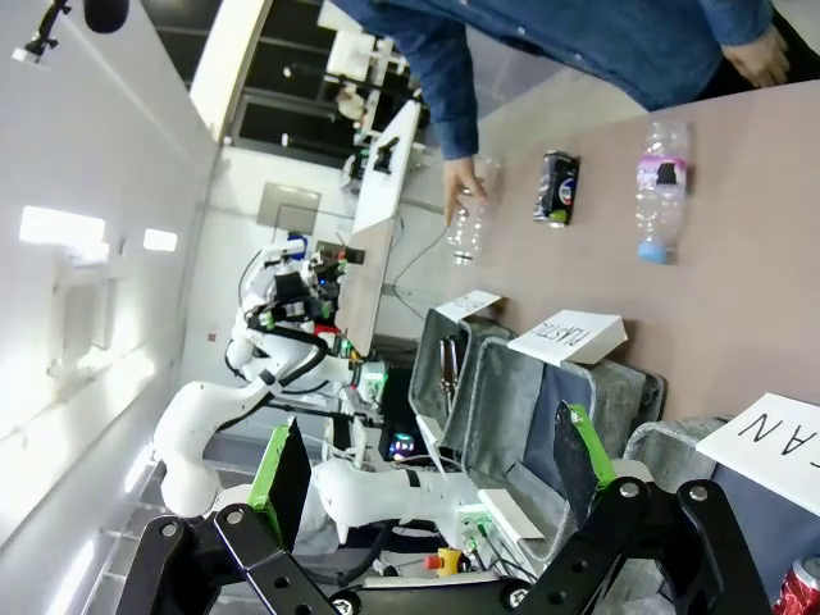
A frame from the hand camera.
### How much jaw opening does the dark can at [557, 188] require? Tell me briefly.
From the image, the width of the dark can at [557, 188] is estimated at 2.2 in.

